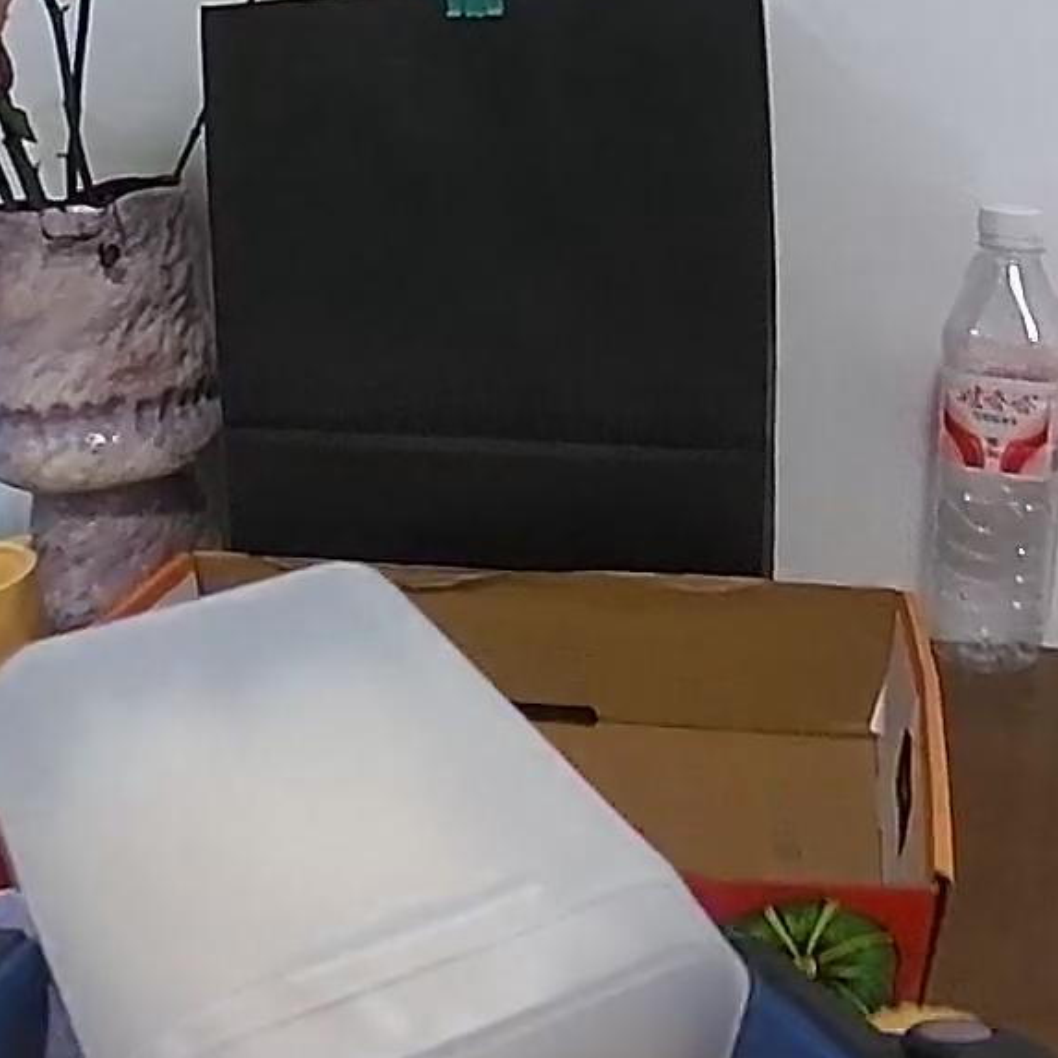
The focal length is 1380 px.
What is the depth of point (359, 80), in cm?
56.7
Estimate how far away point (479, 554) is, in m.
0.627
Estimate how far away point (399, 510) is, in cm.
63.2
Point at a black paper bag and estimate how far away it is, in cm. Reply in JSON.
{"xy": [495, 246], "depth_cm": 57.3}
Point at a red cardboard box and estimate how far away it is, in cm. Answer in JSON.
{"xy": [763, 730], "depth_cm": 59.5}
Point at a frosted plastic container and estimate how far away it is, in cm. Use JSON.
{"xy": [383, 988], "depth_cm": 11.4}
